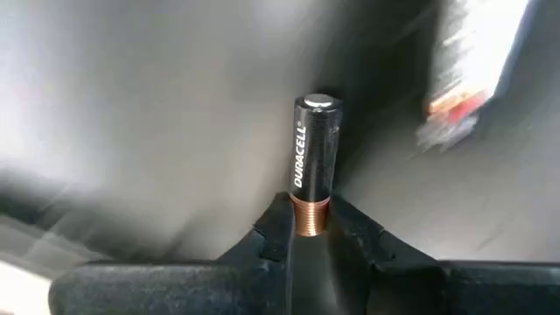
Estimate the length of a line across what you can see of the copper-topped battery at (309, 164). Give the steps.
Physical span ≈ 1.3 cm
Edges: (292, 163), (334, 166)
Span in the image = √((334 − 292)² + (166 − 163)²) = 42 px
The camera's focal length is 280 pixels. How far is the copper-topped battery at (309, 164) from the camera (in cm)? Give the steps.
Distance = focal length × physical span ÷ span in the image = 280 × 1.3 ÷ 42 = 8.7 cm
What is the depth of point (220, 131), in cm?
10.5
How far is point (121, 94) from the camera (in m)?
0.10
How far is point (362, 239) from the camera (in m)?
0.07
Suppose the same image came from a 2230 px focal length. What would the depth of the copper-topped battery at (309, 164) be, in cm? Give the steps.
Distance = focal length × physical span ÷ span in the image = 2230 × 1.3 ÷ 42 = 69.0 cm
